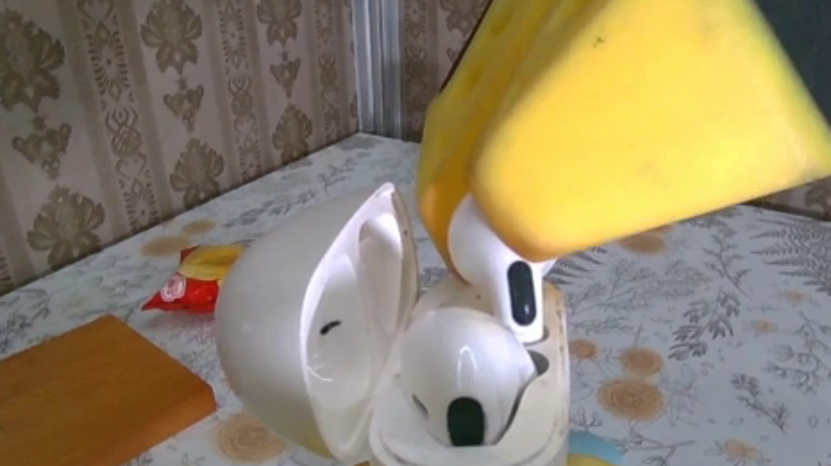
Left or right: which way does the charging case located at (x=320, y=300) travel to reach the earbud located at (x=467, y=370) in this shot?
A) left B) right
B)
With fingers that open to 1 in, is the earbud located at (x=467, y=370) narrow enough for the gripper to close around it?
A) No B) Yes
B)
